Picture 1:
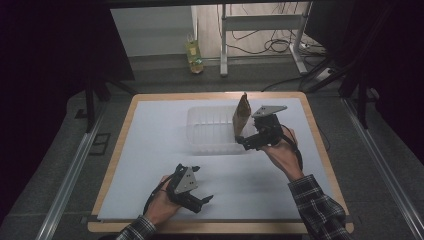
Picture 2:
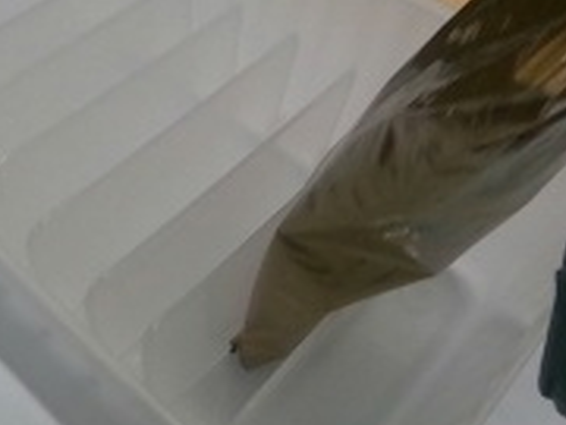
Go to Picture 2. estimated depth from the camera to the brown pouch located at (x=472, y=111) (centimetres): 12.2
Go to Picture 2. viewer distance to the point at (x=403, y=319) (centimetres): 26.9
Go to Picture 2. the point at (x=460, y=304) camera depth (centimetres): 27.8
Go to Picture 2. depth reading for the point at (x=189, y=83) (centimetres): 26.5
